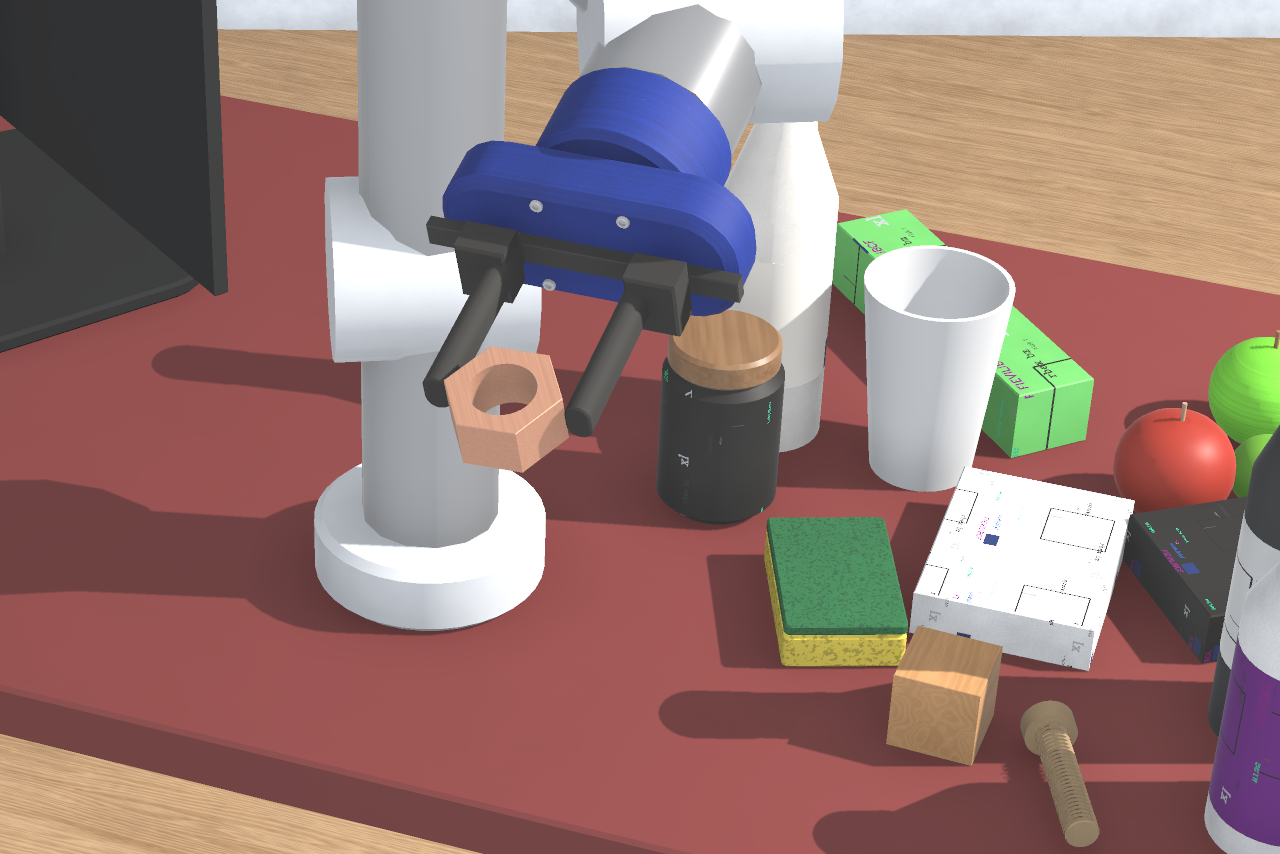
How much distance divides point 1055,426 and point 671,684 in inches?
11.67

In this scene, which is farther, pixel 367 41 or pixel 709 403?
pixel 709 403

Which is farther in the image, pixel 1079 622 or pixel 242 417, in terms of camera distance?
pixel 242 417

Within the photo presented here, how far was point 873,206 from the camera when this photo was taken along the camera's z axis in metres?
3.54

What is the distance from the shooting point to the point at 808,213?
1.50 metres

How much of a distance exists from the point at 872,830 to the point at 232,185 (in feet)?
2.20

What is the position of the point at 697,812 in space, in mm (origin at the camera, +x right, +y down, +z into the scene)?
(26, 172, 1332)

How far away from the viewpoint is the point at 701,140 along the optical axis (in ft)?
3.65

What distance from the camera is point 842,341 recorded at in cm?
167.7

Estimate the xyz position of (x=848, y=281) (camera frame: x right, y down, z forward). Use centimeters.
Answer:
(11.9, -8.3, 171.0)

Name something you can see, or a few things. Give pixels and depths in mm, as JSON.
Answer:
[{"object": "nut", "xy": [512, 431], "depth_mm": 1036}, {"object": "box", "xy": [1024, 566], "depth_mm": 1457}]

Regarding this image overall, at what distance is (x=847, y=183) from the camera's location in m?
3.59

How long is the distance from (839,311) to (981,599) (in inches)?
12.34

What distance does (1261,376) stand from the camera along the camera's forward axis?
1.57 metres

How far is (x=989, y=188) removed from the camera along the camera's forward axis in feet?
11.78

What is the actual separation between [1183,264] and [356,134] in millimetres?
1785

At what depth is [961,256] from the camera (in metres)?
1.54

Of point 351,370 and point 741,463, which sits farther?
point 351,370
